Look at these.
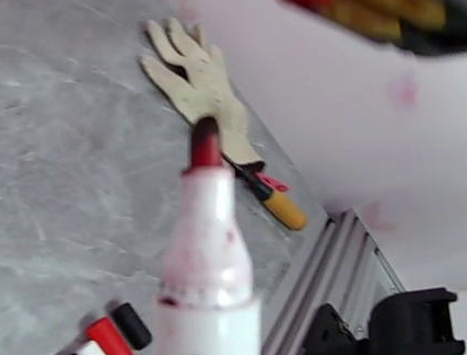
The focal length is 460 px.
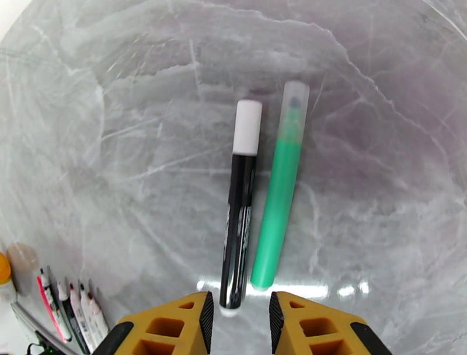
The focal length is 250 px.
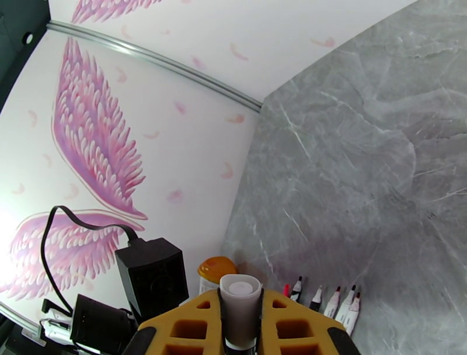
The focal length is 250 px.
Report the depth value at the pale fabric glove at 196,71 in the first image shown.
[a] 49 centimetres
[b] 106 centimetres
a
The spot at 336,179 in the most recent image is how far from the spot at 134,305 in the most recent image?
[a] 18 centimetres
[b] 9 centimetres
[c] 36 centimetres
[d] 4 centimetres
c
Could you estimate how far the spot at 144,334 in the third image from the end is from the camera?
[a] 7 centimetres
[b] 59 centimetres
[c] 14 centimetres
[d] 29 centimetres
d
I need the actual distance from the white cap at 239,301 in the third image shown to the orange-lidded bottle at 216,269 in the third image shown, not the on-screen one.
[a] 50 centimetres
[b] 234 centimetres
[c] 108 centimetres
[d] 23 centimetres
a
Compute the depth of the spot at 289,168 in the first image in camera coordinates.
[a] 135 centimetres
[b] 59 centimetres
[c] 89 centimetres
b
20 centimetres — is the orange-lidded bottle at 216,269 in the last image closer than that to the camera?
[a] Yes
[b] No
b
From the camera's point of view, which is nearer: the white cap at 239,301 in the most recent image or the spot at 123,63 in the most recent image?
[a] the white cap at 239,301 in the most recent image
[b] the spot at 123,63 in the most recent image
a
